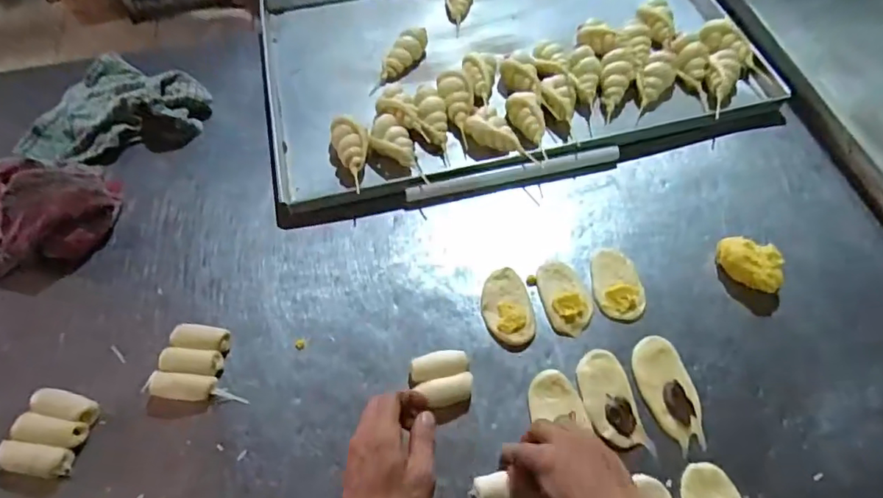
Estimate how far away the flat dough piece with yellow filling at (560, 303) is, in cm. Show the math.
Edge pixels: (551, 260), (578, 335)
Physical size ≈ 9.2 cm
Size in pixels = √((578 - 551)² + (335 - 260)²) = 80 px
Focal length ≈ 530 px
Depth = focal length × physical size / size in pixels = 530 × 9.2 / 80 = 61.0 cm
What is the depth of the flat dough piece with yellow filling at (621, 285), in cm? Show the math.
Edge pixels: (601, 248), (631, 322)
Physical size ≈ 9.3 cm
Size in pixels = √((631 - 601)² + (322 - 248)²) = 80 px
Depth = focal length × physical size / size in pixels = 530 × 9.3 / 80 = 61.6 cm
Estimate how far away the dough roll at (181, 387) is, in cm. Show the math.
Edge pixels: (146, 383), (213, 390)
Physical size ≈ 7.0 cm
Size in pixels = √((213 - 146)² + (390 - 383)²) = 67 px
Depth = focal length × physical size / size in pixels = 530 × 7.0 / 67 = 55.4 cm
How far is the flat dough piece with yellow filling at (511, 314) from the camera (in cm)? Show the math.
Edge pixels: (494, 270), (519, 350)
Physical size ≈ 9.5 cm
Size in pixels = √((519 - 494)² + (350 - 270)²) = 84 px
Depth = focal length × physical size / size in pixels = 530 × 9.5 / 84 = 59.9 cm
